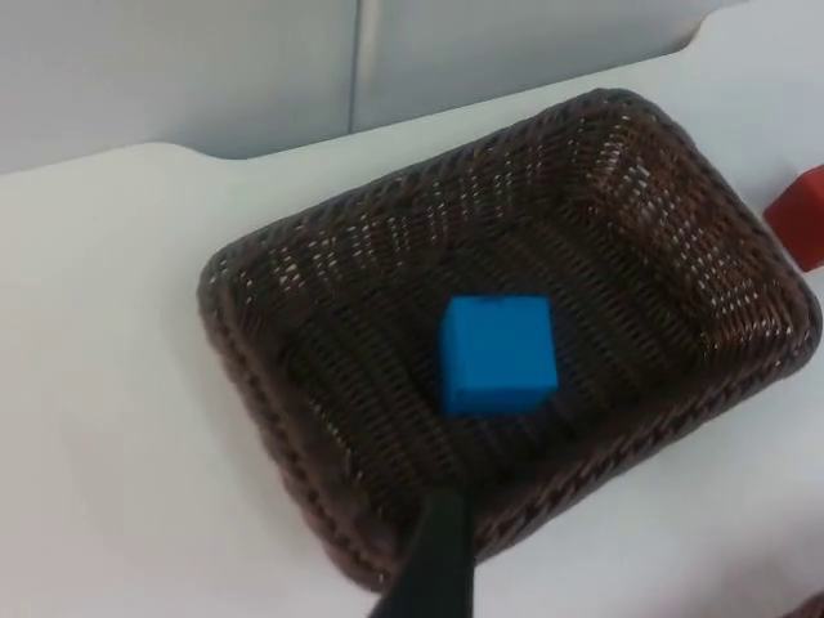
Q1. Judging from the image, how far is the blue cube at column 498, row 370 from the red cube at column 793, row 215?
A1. 9.9 in

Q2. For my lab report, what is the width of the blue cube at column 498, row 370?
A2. 2.2 in

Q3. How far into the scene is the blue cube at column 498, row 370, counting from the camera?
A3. 15.1 in

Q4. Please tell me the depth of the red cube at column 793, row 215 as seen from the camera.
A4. 20.0 in

